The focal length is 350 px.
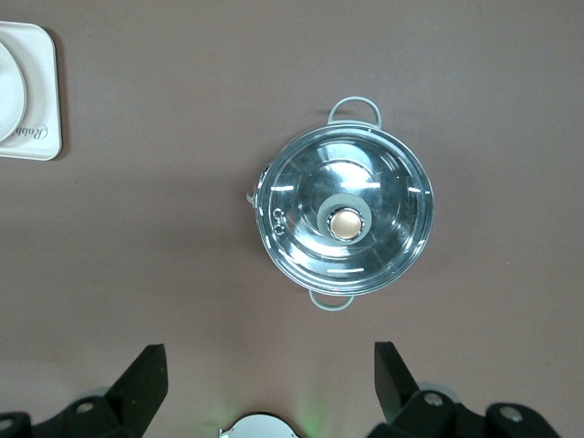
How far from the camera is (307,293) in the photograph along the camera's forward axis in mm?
661

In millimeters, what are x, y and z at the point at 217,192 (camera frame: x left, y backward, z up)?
(136, -628, 49)

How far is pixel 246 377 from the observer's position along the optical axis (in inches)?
28.14

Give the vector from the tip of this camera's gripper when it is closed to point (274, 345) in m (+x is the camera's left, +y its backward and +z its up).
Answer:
(0.029, -0.529, -0.186)

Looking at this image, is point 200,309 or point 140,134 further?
point 200,309

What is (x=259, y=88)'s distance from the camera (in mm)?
578

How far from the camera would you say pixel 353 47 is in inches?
21.78

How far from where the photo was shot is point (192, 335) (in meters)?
0.700

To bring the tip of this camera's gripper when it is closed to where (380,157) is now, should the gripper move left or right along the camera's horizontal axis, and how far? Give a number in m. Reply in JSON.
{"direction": "right", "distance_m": 0.138}

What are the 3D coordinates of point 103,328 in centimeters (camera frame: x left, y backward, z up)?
(38.8, -71.3, -22.1)

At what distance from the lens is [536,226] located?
599mm

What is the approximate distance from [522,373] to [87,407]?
78.9 centimetres

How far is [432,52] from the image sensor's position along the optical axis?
21.50 inches

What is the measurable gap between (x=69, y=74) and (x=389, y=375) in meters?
0.698

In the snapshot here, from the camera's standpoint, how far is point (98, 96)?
1.971 feet

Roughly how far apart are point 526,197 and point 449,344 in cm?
30.0

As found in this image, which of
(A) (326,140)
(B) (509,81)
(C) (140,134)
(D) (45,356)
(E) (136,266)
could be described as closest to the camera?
(A) (326,140)

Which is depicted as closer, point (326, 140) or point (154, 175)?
point (326, 140)

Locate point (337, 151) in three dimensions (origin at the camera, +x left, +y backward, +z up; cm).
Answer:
(-6.8, -55.8, 10.8)

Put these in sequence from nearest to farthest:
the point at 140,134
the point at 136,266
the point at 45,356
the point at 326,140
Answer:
the point at 326,140, the point at 140,134, the point at 136,266, the point at 45,356

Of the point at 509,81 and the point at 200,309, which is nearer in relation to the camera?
the point at 509,81

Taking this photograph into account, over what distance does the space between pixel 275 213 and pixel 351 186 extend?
0.141 m

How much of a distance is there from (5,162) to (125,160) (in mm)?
232

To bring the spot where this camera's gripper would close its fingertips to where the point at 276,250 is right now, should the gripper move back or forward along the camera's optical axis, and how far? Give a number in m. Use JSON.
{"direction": "forward", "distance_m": 0.344}

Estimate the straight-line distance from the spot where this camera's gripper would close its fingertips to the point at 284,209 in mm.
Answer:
367

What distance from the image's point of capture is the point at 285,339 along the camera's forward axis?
2.257 ft

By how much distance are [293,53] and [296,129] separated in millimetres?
118
